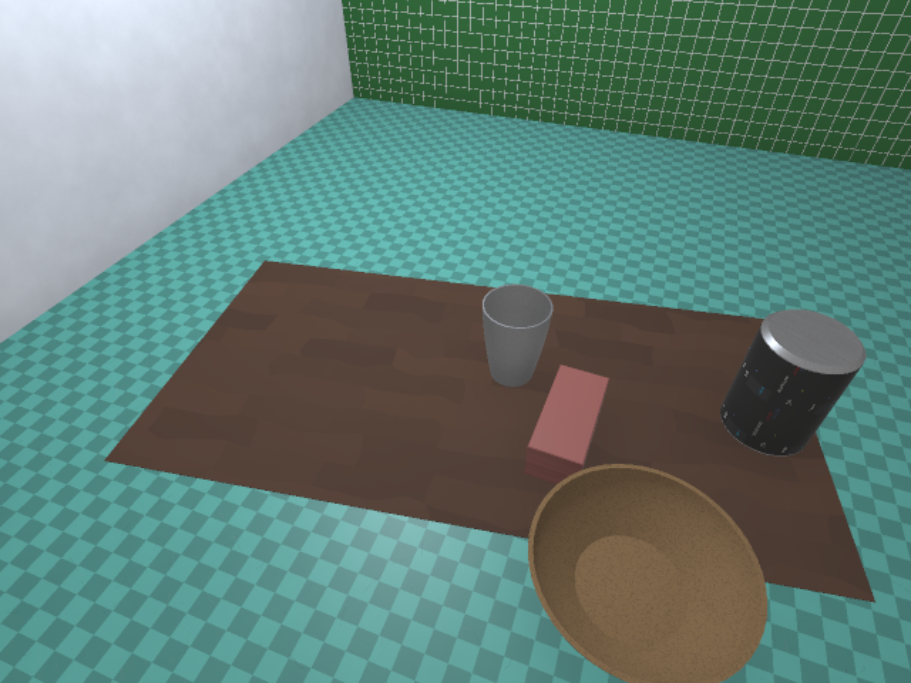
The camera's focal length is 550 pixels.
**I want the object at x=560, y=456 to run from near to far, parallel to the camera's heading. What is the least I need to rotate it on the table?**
Roughly 23 deg

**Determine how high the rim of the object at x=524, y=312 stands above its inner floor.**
Roughly 82 millimeters

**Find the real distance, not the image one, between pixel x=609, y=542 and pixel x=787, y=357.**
Roughly 194 millimeters

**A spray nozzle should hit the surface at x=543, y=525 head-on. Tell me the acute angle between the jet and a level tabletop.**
Roughly 31 deg

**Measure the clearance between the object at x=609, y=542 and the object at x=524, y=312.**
Roughly 123 millimeters

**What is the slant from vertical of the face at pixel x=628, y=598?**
Roughly 90 deg

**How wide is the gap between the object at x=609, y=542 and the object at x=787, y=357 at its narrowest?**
Roughly 101 millimeters

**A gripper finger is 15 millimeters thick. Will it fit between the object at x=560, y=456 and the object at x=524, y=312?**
Yes

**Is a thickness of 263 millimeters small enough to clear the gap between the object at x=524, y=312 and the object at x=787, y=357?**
No

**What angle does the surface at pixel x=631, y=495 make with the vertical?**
Roughly 40 deg

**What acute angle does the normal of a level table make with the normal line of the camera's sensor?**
Roughly 47 deg

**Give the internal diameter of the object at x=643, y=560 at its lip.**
Roughly 145 millimeters

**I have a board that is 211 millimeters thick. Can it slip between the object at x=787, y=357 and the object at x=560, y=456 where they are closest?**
No

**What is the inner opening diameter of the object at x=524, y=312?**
Roughly 61 millimeters

